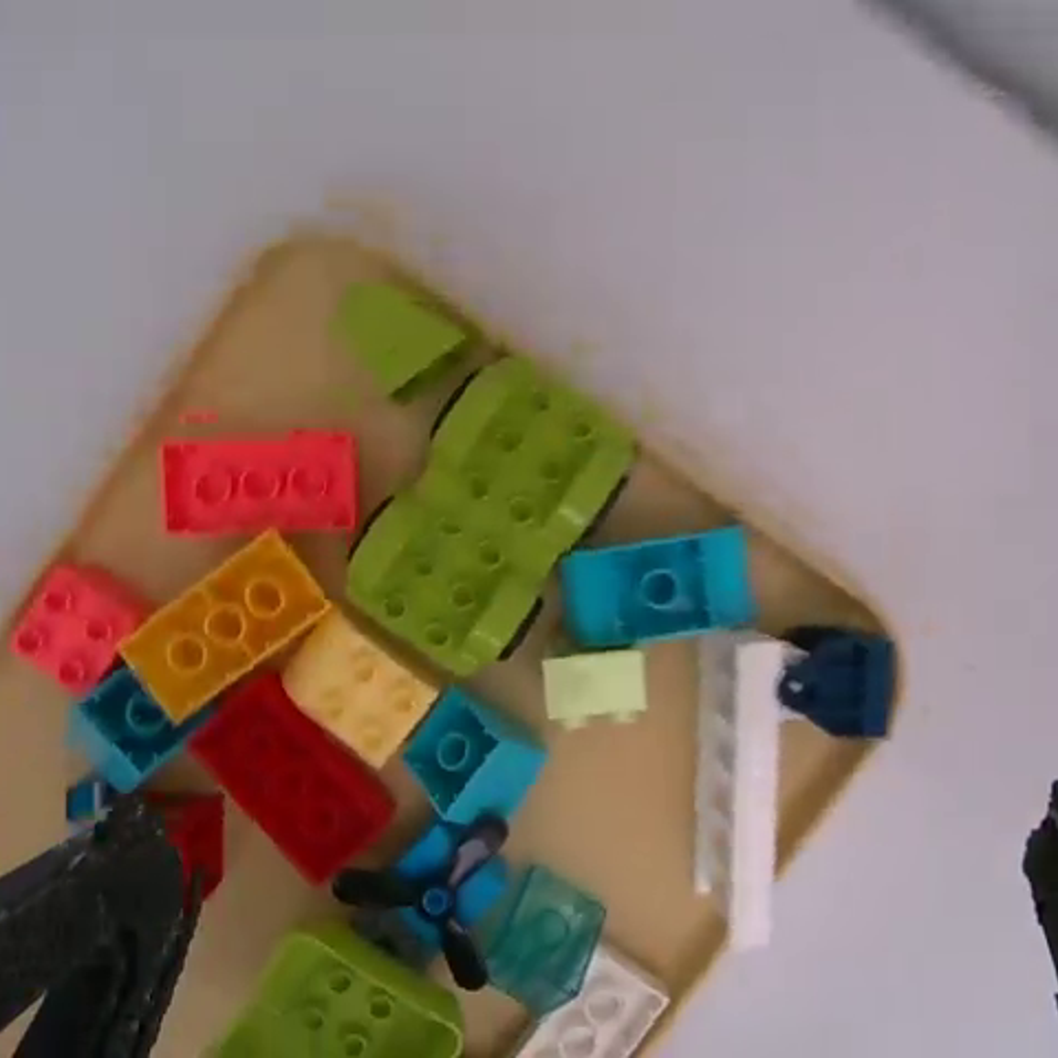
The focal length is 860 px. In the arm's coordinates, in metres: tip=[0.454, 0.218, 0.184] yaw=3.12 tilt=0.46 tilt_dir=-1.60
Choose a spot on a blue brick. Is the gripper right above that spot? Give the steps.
Blue brick: pixel (675, 585)
Going straight down, the gripper lands at: (591, 650)
Offset right in the image: about 0.028 m
Offset up in the image: about 0.021 m
Image right, in the arm's axes = (cos(yaw), sin(yaw)) = (cos(3.12), sin(3.12)) = (-1.000, 0.022)
Image up, in the arm's axes = (-sin(yaw), cos(yaw)) = (-0.022, -1.000)
Move = offset right * image right + offset up * image up = 0.028 * (-1.000, 0.022) + 0.021 * (-0.022, -1.000) = (-0.028, -0.020) m
New position = tip + move = (0.454, 0.218) + (-0.028, -0.020) = (0.426, 0.198) m
Distance to move = sqrt((-0.028)^2 + (-0.020)^2) = 0.034 m
Lined up (within 0.02 m)? 0.034 >= 0.02, so no
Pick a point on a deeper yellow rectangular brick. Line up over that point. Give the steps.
Deeper yellow rectangular brick: pixel (258, 600)
Going straight down, the gripper lands at: (591, 650)
Offset right in the image: about -0.108 m
Offset up in the image: about 0.016 m
Image right, in the arm's axes = (cos(yaw), sin(yaw)) = (cos(3.12), sin(3.12)) = (-1.000, 0.022)
Image up, in the arm's axes = (-sin(yaw), cos(yaw)) = (-0.022, -1.000)
Move = offset right * image right + offset up * image up = -0.108 * (-1.000, 0.022) + 0.016 * (-0.022, -1.000) = (0.108, -0.018) m
New position = tip + move = (0.454, 0.218) + (0.108, -0.018) = (0.562, 0.200) m
Distance to move = sqrt(0.108^2 + (-0.018)^2) = 0.109 m
Lined up before the move (within 0.02 m)? 0.109 >= 0.02, so no
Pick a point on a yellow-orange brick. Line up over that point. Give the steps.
Yellow-orange brick: pixel (342, 682)
Going straight down, the gripper lands at: (591, 650)
Offset right in the image: about -0.082 m
Offset up in the image: about -0.012 m
Image right, in the arm's axes = (cos(yaw), sin(yaw)) = (cos(3.12), sin(3.12)) = (-1.000, 0.022)
Image up, in the arm's axes = (-sin(yaw), cos(yaw)) = (-0.022, -1.000)
Move = offset right * image right + offset up * image up = -0.082 * (-1.000, 0.022) + (-0.012) * (-0.022, -1.000) = (0.082, 0.010) m
New position = tip + move = (0.454, 0.218) + (0.082, 0.010) = (0.536, 0.228) m
Distance to move = sqrt(0.082^2 + 0.010^2) = 0.083 m
Lined up before the move (within 0.02 m)? 0.083 >= 0.02, so no
